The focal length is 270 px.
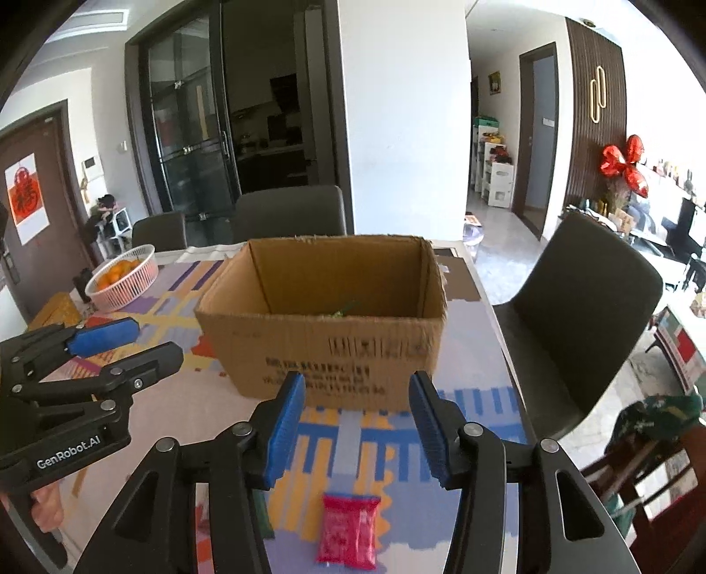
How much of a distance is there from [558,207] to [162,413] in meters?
2.755

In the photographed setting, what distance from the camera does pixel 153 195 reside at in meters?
1.494

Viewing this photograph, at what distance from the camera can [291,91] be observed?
260.1 centimetres

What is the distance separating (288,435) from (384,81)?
1.382 meters

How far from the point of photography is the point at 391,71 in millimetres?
903

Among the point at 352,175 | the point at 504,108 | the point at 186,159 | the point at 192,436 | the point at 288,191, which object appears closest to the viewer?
the point at 192,436

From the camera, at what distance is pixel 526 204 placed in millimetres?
2858

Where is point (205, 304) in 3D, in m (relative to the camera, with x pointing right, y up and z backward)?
(-0.152, 0.000, -0.245)

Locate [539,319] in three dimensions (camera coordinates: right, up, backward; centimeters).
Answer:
(50.7, -4.1, -63.4)

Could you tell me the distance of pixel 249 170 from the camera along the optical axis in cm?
312.4

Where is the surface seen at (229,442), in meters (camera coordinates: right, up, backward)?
(-0.038, -0.041, -0.067)

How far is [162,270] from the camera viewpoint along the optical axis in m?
0.646

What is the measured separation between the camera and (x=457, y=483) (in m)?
0.063

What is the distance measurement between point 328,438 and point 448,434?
23.7 cm

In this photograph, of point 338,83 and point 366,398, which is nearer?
point 366,398

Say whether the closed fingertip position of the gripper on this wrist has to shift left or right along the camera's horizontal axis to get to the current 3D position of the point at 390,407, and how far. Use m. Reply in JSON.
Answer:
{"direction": "right", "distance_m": 0.036}

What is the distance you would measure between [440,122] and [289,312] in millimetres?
1184

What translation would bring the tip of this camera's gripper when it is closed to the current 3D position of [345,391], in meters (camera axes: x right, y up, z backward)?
(-0.013, -0.054, -0.144)

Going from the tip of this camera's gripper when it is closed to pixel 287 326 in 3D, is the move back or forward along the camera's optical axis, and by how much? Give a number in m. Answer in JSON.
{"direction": "forward", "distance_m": 0.088}

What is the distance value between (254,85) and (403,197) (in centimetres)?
305.6

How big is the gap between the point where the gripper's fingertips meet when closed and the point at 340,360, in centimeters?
11.0

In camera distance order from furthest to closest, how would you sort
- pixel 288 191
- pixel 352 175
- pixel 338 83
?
pixel 352 175 → pixel 338 83 → pixel 288 191

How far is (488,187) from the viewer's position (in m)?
3.009

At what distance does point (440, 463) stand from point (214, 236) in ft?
6.818

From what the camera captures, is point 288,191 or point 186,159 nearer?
point 288,191

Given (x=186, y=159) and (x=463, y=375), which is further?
(x=186, y=159)

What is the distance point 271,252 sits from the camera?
0.342 metres
